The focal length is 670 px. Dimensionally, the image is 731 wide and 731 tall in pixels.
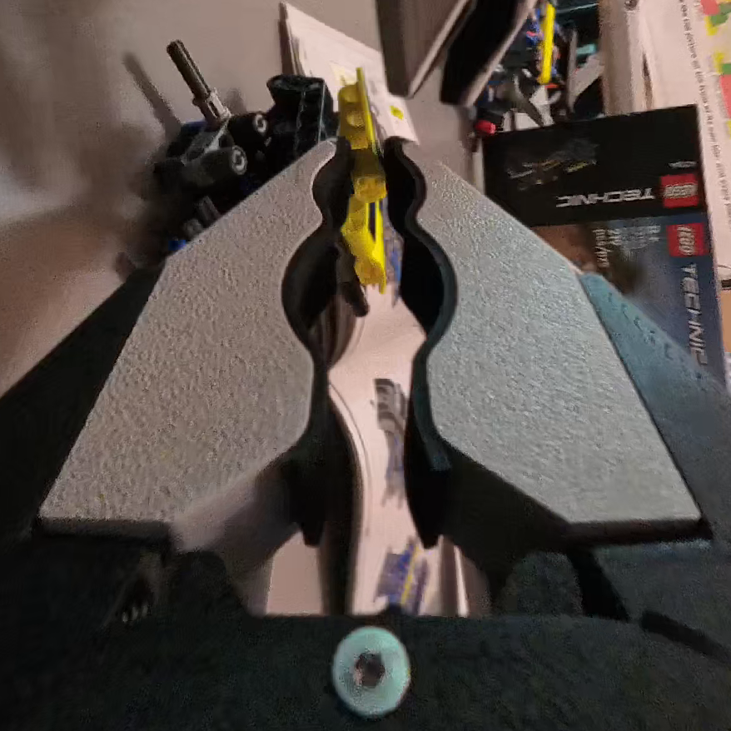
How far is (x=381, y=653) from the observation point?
5.9 centimetres

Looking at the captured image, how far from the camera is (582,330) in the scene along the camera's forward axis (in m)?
0.09

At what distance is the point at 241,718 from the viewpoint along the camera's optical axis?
55mm

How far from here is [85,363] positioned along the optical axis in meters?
0.08

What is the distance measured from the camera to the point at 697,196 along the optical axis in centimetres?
39.2

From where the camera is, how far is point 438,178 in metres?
0.11

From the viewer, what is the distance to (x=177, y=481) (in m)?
0.07

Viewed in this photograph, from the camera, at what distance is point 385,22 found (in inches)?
4.66

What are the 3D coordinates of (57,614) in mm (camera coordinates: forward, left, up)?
(63, 26, -19)

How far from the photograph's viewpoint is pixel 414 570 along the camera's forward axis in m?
0.33
